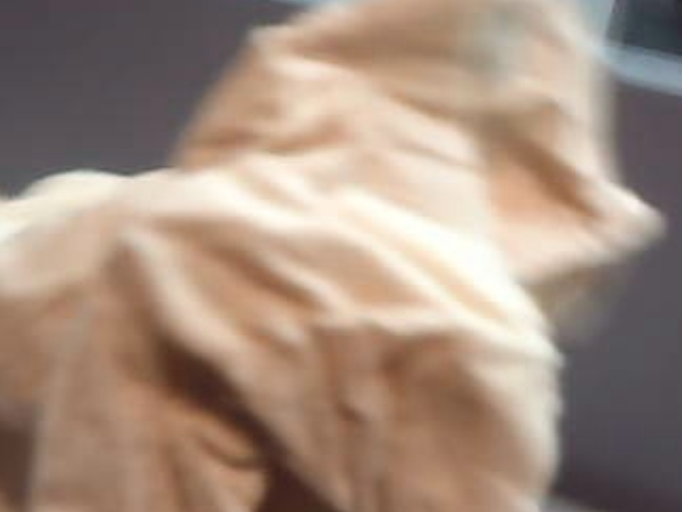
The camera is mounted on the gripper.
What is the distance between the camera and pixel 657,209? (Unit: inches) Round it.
Somewhere near 22 inches.
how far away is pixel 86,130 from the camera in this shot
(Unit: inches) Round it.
Approximately 28 inches.
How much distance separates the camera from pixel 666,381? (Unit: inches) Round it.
Approximately 24 inches.
